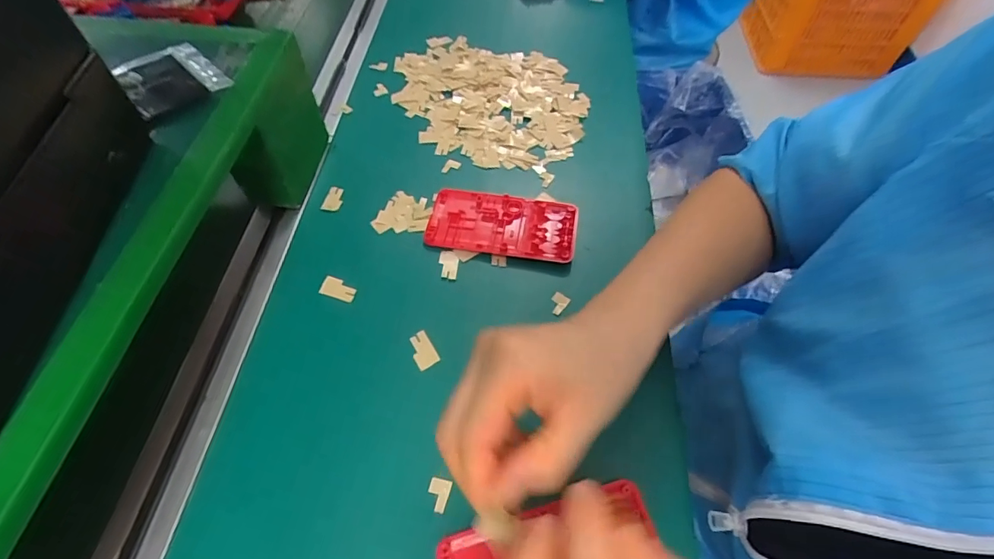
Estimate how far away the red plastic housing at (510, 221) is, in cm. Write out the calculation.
Endpoints: (430, 215), (576, 235)
Actual size ≈ 12.4 cm
Size in the image = √((576 − 430)² + (235 − 215)²) = 147 px
Focal length ≈ 480 px
Depth = focal length × actual size ÷ size in the image = 480 × 12.4 ÷ 147 = 40.5 cm
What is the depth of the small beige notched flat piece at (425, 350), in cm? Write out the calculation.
Endpoints: (413, 335), (431, 366)
Actual size ≈ 2.6 cm
Size in the image = √((431 − 413)² + (366 − 335)²) = 36 px
Depth = focal length × actual size ÷ size in the image = 480 × 2.6 ÷ 36 = 34.7 cm
